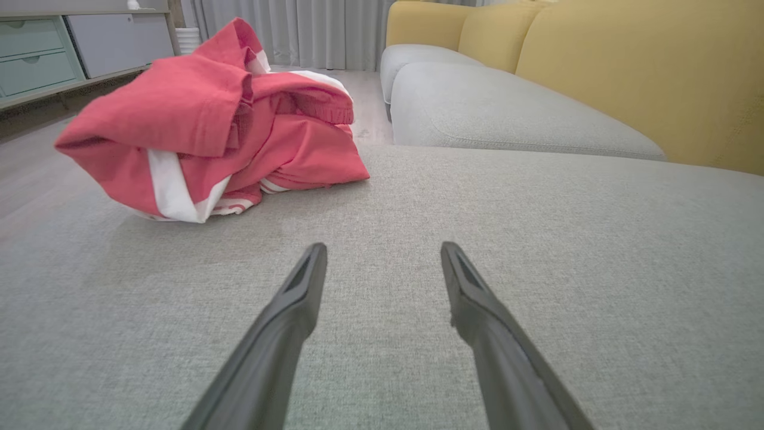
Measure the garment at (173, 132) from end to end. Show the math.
Real size ≈ 19.4 cm
Edge pixels: (74, 160), (342, 87)
Size in the image = √((342 − 74)² + (160 − 87)²) = 278 px
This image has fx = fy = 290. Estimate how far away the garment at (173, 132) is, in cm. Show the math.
Depth = focal length × real size ÷ size in the image = 290 × 19.4 ÷ 278 = 20.2 cm
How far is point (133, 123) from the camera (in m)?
0.174
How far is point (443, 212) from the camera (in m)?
0.252
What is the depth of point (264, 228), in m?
0.224
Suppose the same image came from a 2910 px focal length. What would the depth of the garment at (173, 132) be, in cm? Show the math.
Depth = focal length × real size ÷ size in the image = 2910 × 19.4 ÷ 278 = 203.1 cm
